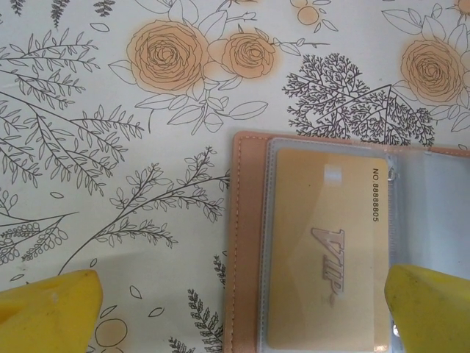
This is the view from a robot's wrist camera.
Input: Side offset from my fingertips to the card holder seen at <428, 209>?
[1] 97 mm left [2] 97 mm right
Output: [2]
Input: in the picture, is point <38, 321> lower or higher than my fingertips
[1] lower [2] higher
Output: [1]
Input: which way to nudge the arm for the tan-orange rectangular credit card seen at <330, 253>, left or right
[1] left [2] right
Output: [2]
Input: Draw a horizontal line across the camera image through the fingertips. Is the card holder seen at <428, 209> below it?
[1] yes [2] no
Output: [2]
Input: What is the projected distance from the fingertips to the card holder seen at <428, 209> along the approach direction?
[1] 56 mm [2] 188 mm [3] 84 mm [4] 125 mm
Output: [1]
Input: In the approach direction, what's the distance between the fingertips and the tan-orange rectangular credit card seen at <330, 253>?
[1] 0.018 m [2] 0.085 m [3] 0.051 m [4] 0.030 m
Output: [4]
